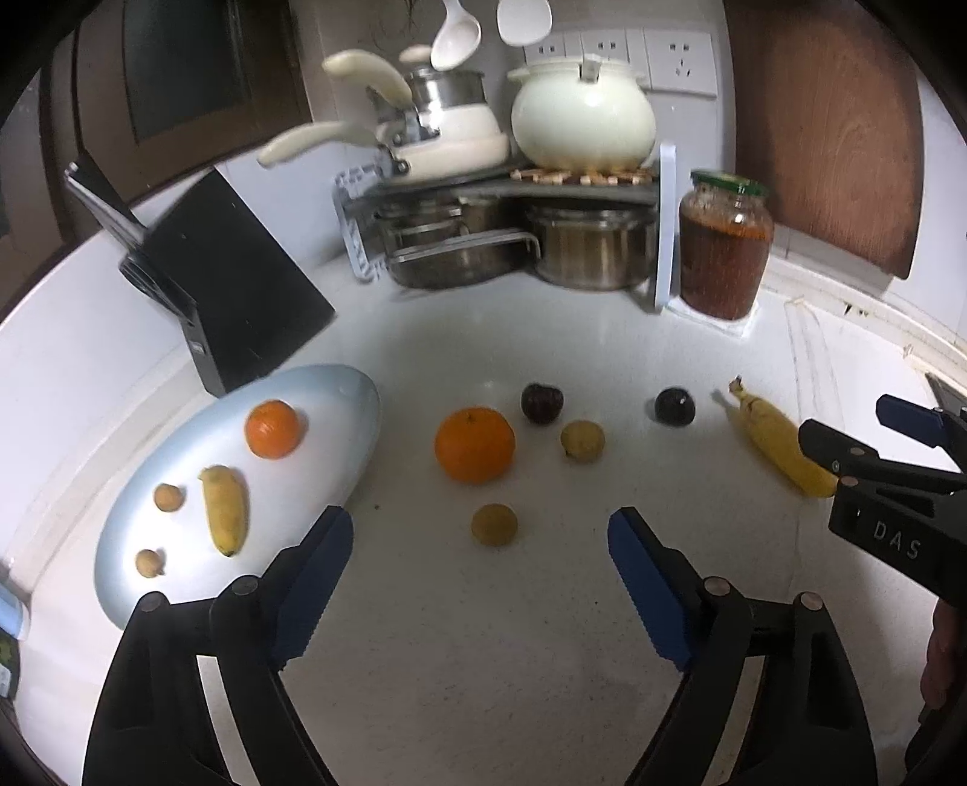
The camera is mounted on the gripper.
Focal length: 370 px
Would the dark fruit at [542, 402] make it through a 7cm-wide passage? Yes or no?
yes
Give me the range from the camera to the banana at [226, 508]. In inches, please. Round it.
about 8in
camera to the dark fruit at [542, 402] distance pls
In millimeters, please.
about 243mm
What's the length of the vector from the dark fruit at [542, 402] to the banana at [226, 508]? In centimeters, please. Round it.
about 23cm
